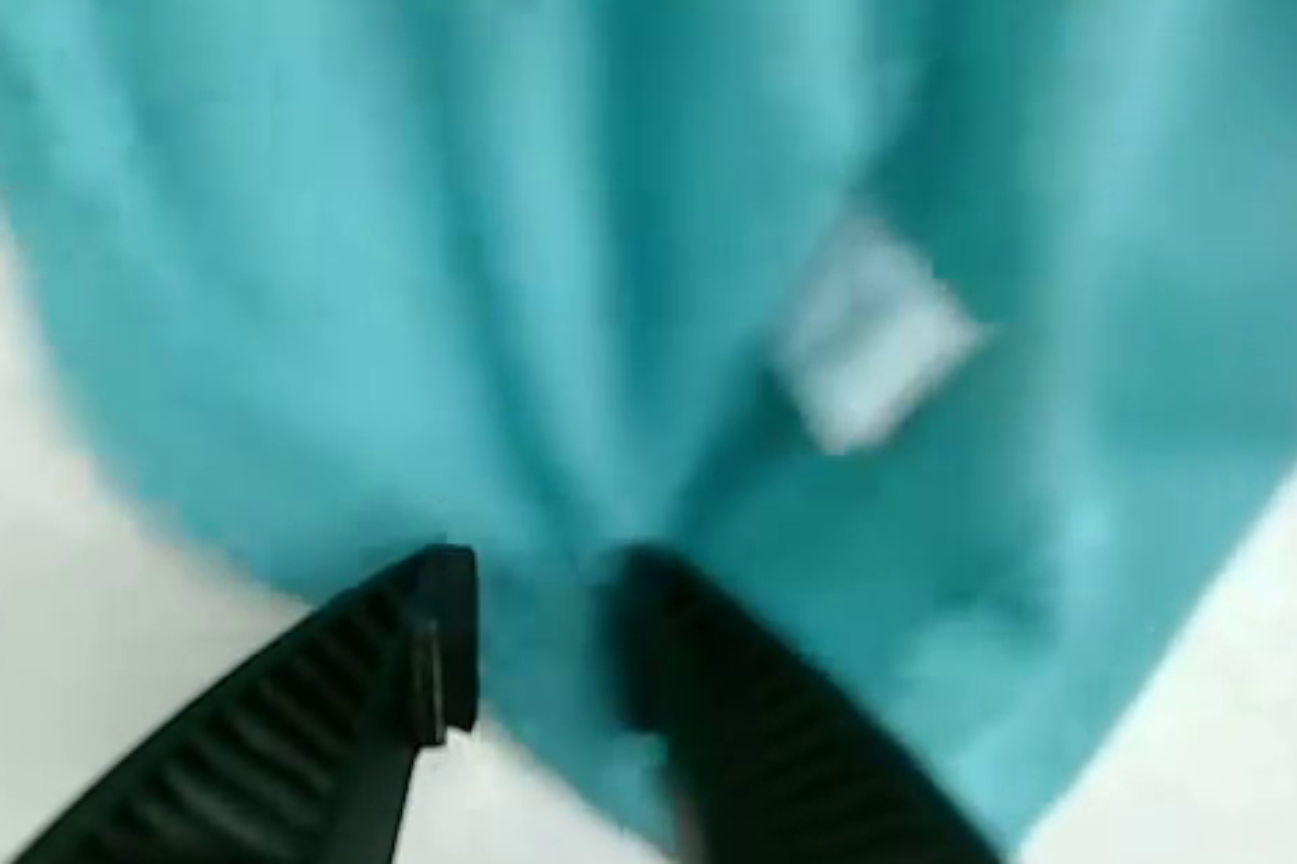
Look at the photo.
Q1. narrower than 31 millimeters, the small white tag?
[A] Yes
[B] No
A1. [A]

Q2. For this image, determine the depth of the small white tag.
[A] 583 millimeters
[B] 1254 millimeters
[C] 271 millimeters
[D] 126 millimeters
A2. [D]

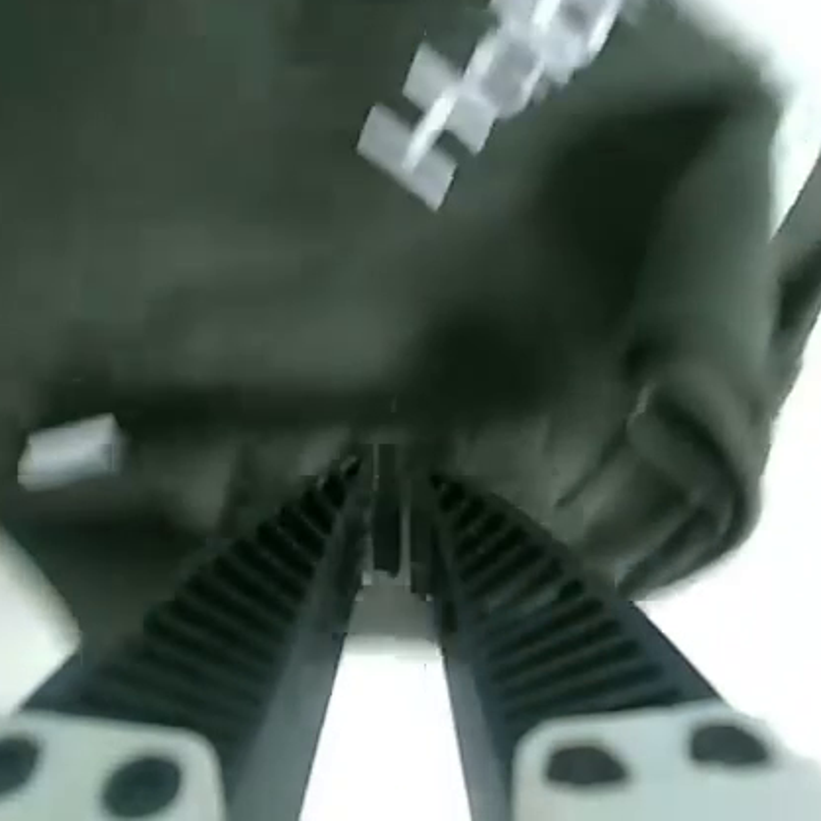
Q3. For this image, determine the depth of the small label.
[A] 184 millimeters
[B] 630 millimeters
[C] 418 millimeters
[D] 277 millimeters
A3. [A]

